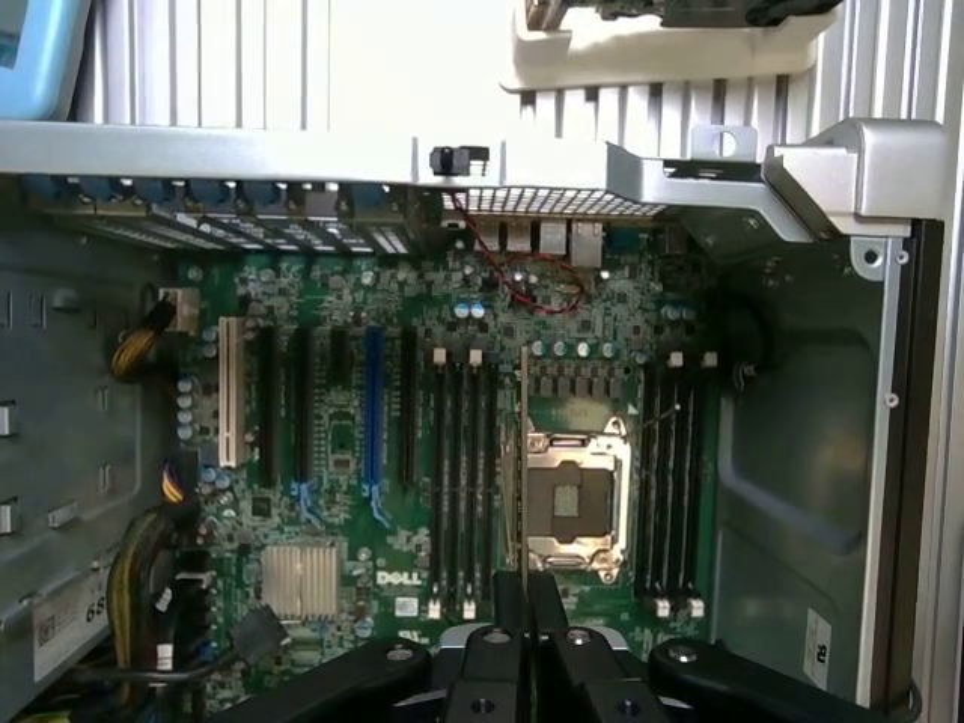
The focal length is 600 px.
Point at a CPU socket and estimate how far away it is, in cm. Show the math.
Location: (577, 475)
Edge pixels: (578, 433), (578, 568)
Size in pixels = 568 - 433 = 135 px
Real size ≈ 8.3 cm
Depth = focal length · real size / size in pixels = 600 · 8.3 / 135 = 36.9 cm
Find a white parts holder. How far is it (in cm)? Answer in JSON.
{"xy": [594, 51], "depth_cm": 35.2}
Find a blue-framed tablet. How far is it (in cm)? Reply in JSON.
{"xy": [41, 30], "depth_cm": 31.8}
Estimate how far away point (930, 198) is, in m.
0.20
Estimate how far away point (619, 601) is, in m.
0.36
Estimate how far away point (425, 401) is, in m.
0.35
